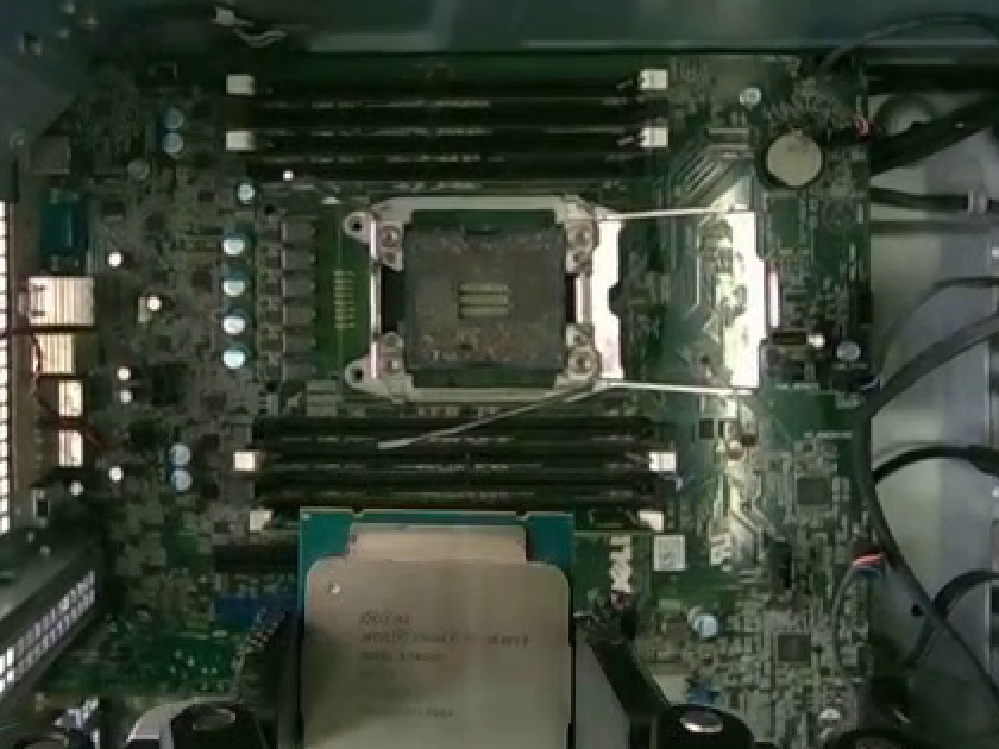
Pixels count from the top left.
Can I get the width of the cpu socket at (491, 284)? Around 0.086 meters
